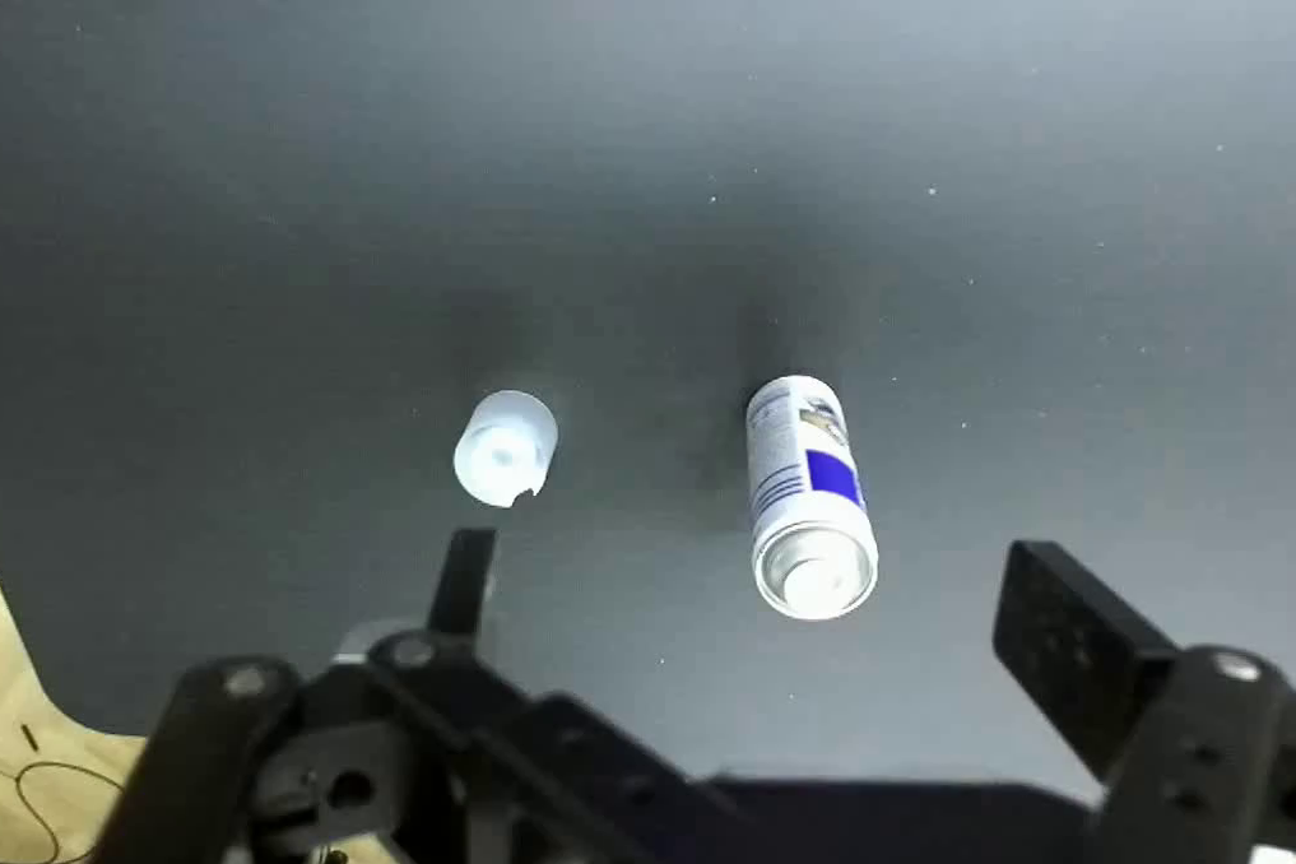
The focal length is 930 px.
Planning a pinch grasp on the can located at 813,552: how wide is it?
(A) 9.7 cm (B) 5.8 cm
B
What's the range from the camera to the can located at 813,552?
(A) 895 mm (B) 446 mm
B
